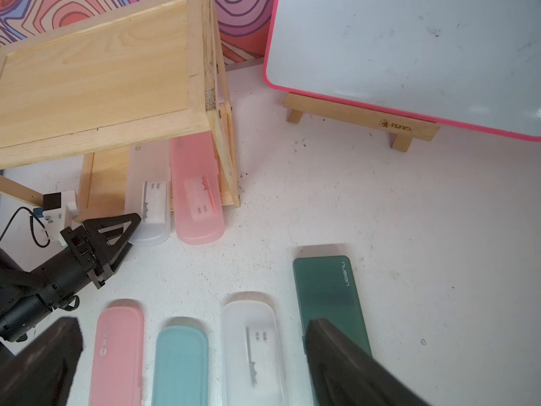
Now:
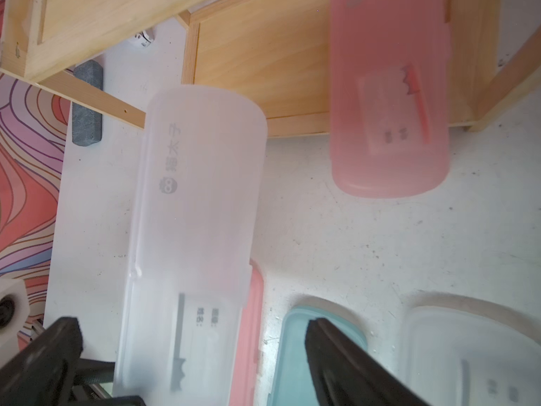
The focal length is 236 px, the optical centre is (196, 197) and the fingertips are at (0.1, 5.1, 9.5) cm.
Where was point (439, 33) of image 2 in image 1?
[213, 163]
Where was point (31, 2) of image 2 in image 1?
out of view
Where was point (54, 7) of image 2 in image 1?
out of view
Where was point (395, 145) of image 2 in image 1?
[203, 214]
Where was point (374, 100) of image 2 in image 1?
[192, 192]
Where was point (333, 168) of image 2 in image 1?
[177, 229]
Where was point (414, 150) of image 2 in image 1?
[211, 216]
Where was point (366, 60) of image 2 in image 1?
[187, 172]
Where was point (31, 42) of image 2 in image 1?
out of view
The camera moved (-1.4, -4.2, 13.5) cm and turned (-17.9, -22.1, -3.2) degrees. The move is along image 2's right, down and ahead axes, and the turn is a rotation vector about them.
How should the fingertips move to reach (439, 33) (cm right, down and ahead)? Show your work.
Match in image 1: (213, 163)
Lens distortion: small
Without the rotation = (213, 163) rotated by (17.9, 22.1, 3.2) degrees = (326, 75)
Disparity in x = 326 - 439 = -113 px
Pixels from centre = 326 - 196 = 130 px
Depth = (focal length * move right - pixels from centre * move ahead) / disparity = (236 * (-1.4) - 130 * 13.5) / (-113) = (-330.4 - 1755) / (-113) = -2085.4 / (-113) = 18.5 cm
Right of the camera ≈ 19.1 cm
Down from the camera ≈ -12.0 cm
From the fingertips = (right, down, depth) - fingertips = (19.1, -12.0, 18.5) - (0.1, 5.1, 9.5) = (19.0, -17.1, 9.0) cm
Between the fingers? no
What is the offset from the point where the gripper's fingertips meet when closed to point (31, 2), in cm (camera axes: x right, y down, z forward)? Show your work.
Match in image 1: out of view, so can't triangulate
Estimated depth ≈ 18.2 cm
Right of the camera ≈ -12.7 cm
Down from the camera ≈ -14.0 cm
From the fingertips = (right, down, depth) - fingertips = (-12.7, -14.0, 18.2) - (0.1, 5.1, 9.5) = (-12.8, -19.1, 8.7) cm
Between the fingers? no
